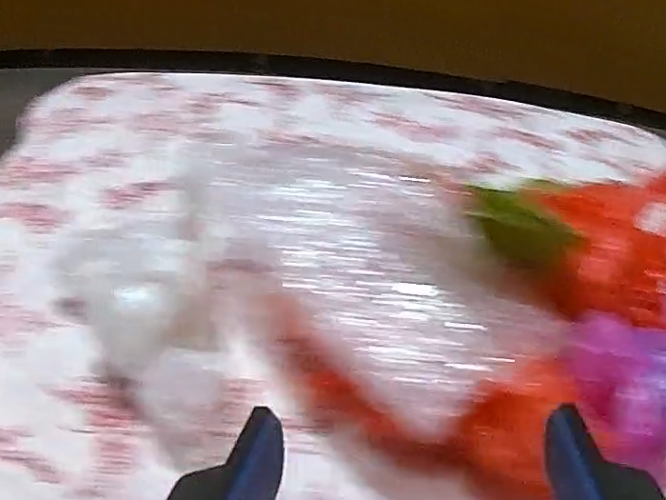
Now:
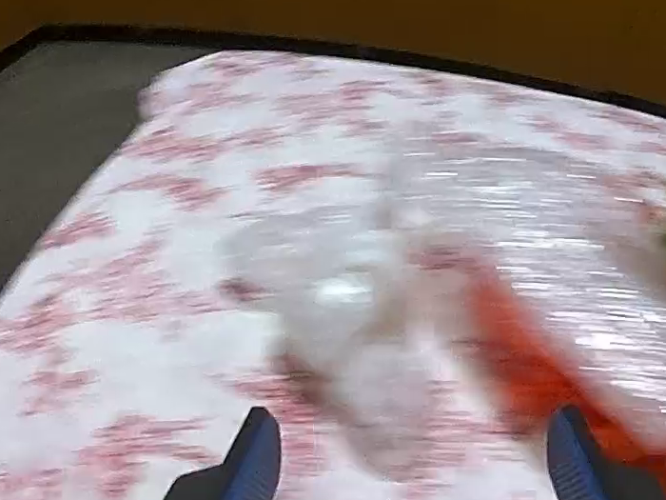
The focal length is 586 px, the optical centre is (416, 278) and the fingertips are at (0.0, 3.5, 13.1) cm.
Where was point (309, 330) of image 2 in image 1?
[113, 338]
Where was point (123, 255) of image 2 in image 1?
out of view
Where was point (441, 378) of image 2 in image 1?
[245, 377]
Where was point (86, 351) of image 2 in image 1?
out of view
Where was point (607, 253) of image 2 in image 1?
[400, 245]
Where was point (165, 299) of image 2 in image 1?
[9, 319]
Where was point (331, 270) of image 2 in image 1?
[132, 281]
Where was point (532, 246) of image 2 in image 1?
[318, 244]
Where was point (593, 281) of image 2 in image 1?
[376, 274]
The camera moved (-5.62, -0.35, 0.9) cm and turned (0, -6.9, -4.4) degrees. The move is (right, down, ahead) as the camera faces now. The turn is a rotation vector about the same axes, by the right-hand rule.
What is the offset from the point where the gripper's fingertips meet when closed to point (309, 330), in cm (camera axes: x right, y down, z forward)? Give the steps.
Match in image 1: (113, 338)
Lens distortion: too large to triangulate
Depth ≈ 21.2 cm
Right of the camera = (x − centre x) × depth ÷ focal length = (309 − 416) × 21.2 ÷ 586 = -3.9 cm
Down from the camera = (y − centre y) × depth ÷ focal length = (330 − 278) × 21.2 ÷ 586 = 1.9 cm
From the fingertips = (right, down, depth) − fingertips = (-3.9, 1.9, 21.2) − (0.0, 3.5, 13.1) = (-3.9, -1.6, 8.1) cm
Between the fingers? no
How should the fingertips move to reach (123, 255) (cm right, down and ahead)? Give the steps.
Match in image 1: out of view, so can't triangulate
Depth ≈ 26.8 cm
Right of the camera ≈ -14.7 cm
Down from the camera ≈ -1.1 cm
From the fingertips = (right, down, depth) − fingertips = (-14.7, -1.1, 26.8) − (0.0, 3.5, 13.1) = (-14.7, -4.6, 13.7) cm
Between the fingers? no
